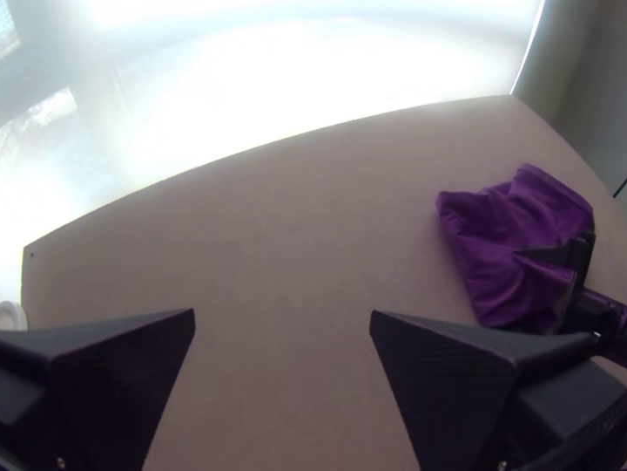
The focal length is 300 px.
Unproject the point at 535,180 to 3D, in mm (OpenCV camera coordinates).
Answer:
(363, -88, 384)

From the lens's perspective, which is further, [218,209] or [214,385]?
[218,209]

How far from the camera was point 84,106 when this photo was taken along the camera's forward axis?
1.111 feet

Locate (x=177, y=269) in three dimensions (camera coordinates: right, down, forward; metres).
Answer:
(-0.154, 0.038, 0.315)

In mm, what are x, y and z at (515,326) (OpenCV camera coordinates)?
(237, 102, 279)

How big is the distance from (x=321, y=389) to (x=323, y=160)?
12.05 inches

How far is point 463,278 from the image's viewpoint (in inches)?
12.86

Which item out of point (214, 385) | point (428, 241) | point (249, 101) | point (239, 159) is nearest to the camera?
point (214, 385)

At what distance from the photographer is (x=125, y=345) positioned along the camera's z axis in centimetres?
5.9

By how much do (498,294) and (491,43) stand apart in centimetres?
84.0

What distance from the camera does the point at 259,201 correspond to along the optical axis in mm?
377

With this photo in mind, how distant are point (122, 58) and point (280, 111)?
318 mm

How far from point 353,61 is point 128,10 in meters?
0.437

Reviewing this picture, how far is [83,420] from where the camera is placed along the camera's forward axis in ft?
0.130

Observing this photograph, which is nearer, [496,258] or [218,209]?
[496,258]

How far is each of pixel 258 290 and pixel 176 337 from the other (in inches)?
8.85

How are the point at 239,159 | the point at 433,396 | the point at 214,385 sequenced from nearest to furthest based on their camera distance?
the point at 433,396
the point at 214,385
the point at 239,159

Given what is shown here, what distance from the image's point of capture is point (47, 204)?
1.311 ft

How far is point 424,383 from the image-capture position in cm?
7.3

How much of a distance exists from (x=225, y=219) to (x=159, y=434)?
259 mm

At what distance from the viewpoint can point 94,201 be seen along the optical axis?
463 mm

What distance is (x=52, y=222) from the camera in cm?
42.9

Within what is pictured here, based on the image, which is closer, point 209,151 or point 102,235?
point 102,235
